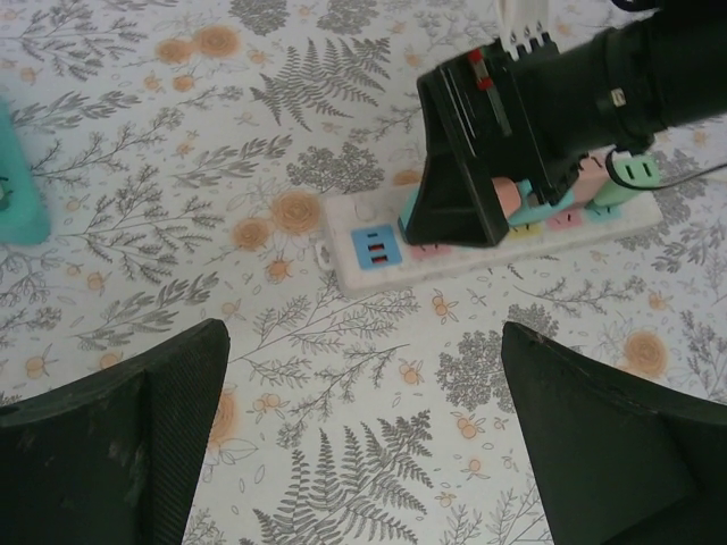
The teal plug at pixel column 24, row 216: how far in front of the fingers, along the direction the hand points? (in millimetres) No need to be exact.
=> 147 mm
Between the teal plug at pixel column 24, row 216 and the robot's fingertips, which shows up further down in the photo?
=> the robot's fingertips
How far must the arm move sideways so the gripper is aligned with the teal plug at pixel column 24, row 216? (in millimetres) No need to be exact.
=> left: 240 mm
